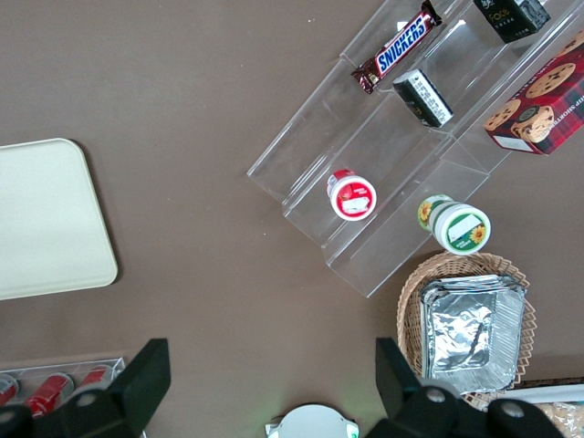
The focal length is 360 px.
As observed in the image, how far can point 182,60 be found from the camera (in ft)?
1.74

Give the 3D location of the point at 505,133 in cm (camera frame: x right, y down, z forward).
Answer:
(24.6, -9.8, 43.0)

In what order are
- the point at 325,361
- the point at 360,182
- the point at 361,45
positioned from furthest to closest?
the point at 325,361 > the point at 361,45 > the point at 360,182

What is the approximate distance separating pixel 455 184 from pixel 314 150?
21.5 cm

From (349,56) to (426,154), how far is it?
7.59 inches

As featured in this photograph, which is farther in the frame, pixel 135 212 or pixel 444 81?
pixel 135 212

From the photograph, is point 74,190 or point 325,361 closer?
point 74,190

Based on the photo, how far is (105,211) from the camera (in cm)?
59.3

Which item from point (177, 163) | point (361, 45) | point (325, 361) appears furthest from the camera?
point (325, 361)

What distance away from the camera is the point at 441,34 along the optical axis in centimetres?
48.3

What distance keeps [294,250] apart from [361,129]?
0.752 feet

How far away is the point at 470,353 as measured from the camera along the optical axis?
0.61 meters

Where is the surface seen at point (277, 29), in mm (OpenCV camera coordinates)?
(-28, -269, 524)

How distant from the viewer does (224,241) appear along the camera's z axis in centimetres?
61.3

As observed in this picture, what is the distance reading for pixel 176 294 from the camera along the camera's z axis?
63.8 cm

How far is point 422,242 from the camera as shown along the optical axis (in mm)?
514

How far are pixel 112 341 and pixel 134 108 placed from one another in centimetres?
41.7

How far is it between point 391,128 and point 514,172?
219 millimetres

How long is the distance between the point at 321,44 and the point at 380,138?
0.17m

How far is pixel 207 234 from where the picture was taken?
0.61 m

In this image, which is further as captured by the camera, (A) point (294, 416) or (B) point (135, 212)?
(A) point (294, 416)

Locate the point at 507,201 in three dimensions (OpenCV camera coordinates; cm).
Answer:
(35.3, -2.5, 61.1)

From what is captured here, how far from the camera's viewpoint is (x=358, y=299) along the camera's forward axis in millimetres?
655
